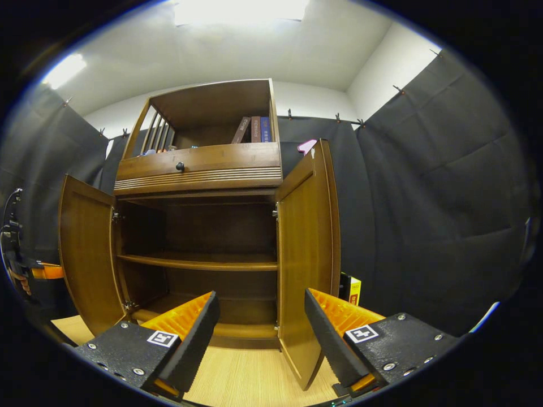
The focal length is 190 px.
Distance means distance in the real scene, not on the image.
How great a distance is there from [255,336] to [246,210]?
645 mm

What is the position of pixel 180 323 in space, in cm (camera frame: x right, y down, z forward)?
(-5.8, 8.9, 8.2)

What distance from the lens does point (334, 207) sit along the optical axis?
19.5 cm

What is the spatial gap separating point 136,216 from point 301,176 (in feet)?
2.297

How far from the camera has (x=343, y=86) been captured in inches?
81.01

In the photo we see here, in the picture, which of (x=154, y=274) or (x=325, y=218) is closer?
(x=325, y=218)

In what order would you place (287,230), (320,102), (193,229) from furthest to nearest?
(320,102)
(193,229)
(287,230)

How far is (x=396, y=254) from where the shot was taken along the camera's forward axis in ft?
2.805

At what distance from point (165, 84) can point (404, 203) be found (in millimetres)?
2808

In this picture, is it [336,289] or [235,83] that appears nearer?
[336,289]

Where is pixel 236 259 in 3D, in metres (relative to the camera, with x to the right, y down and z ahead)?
(-0.124, 0.232, 0.617)

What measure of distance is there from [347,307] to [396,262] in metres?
1.061

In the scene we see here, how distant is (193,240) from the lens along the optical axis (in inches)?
33.10

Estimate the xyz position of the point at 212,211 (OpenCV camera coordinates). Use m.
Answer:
(-0.299, 0.043, 0.879)

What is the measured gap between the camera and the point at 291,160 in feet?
3.774

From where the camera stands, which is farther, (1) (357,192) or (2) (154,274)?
(1) (357,192)

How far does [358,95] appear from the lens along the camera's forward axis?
184.8 cm

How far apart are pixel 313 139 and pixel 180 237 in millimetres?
1135

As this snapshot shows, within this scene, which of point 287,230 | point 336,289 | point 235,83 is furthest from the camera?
point 235,83

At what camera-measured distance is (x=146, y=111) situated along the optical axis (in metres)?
0.631

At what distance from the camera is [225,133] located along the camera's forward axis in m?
0.976

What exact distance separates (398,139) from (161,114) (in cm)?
144.7

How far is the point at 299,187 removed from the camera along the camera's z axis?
313 mm
